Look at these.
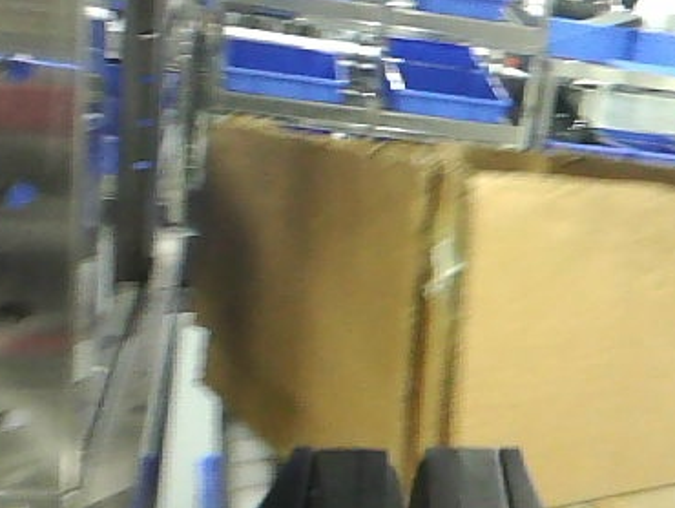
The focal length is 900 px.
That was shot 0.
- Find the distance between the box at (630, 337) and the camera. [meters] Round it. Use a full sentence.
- Judging by eye, the box at (630, 337) is 0.45 meters from the camera.
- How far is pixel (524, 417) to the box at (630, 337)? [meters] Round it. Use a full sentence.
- As the crow flies, pixel (524, 417) to the box at (630, 337) is 0.07 meters.
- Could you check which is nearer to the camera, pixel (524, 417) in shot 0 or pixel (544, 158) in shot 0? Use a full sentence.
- Looking at pixel (524, 417) in shot 0 and pixel (544, 158) in shot 0, the camera sits closer to pixel (524, 417) in shot 0.
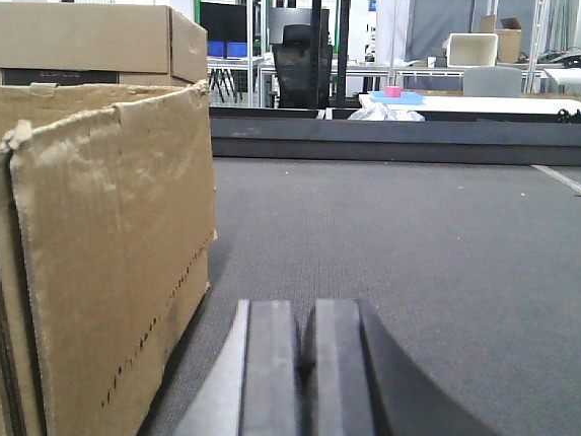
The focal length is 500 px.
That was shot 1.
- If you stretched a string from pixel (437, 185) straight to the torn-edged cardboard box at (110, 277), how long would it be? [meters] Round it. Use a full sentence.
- Pixel (437, 185) and the torn-edged cardboard box at (110, 277) are 0.70 meters apart.
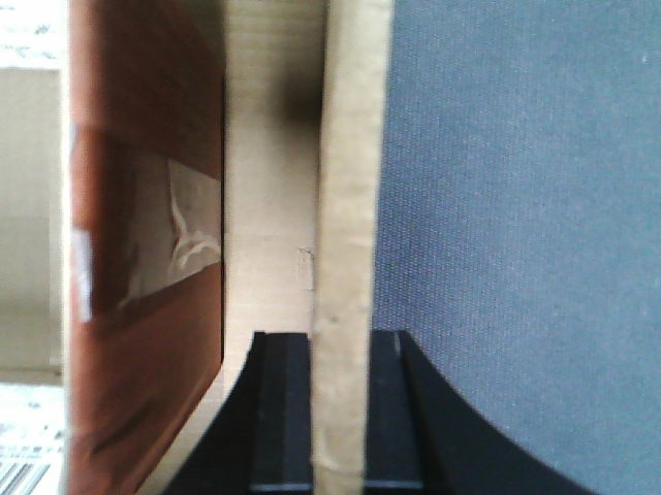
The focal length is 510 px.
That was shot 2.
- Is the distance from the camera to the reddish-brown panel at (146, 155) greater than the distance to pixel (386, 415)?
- yes
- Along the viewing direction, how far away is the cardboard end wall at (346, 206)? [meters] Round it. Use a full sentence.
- The distance between the lens and the cardboard end wall at (346, 206) is 0.07 meters.
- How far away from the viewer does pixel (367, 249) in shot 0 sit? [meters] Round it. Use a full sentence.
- Measured from the camera, pixel (367, 249) in shot 0 is 0.43 meters away.
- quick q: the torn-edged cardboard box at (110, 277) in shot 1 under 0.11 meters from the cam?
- no
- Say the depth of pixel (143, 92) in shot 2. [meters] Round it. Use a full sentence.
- Pixel (143, 92) in shot 2 is at a depth of 0.12 meters.
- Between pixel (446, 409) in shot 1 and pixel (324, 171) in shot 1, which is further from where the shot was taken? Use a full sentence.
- Between pixel (324, 171) in shot 1 and pixel (446, 409) in shot 1, the one lying at greater depth is pixel (324, 171) in shot 1.
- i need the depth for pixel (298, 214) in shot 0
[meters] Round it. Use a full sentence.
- Looking through the camera, pixel (298, 214) in shot 0 is about 0.51 meters away.
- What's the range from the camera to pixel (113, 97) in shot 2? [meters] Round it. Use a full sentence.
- The z-distance from the camera to pixel (113, 97) in shot 2 is 0.10 meters.
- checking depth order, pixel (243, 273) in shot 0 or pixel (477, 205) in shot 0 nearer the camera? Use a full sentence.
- Depth-wise, of pixel (243, 273) in shot 0 and pixel (477, 205) in shot 0, the nearer is pixel (477, 205) in shot 0.
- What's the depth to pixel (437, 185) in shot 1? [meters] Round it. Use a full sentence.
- Judging by eye, pixel (437, 185) in shot 1 is 0.85 meters from the camera.
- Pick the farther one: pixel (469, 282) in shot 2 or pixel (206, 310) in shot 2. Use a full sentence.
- Between pixel (469, 282) in shot 2 and pixel (206, 310) in shot 2, the more distant from the lens is pixel (469, 282) in shot 2.
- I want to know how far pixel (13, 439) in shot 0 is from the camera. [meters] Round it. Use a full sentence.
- The image puts pixel (13, 439) in shot 0 at a depth of 0.38 meters.
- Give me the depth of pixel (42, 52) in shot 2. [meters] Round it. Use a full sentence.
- The range from the camera to pixel (42, 52) in shot 2 is 0.22 meters.
